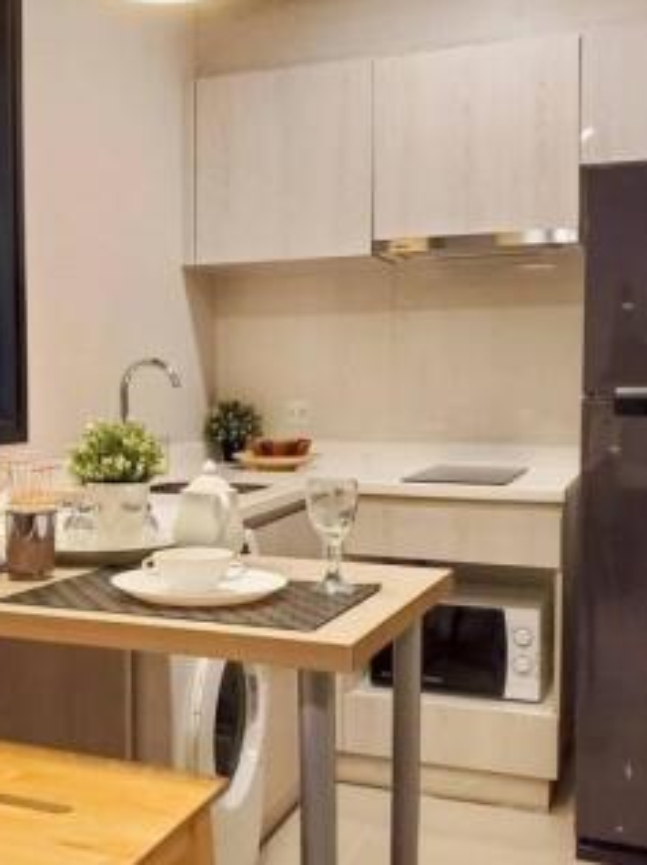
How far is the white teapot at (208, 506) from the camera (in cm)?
177.1
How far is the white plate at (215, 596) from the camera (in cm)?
152.1
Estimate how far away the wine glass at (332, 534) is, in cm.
164.2
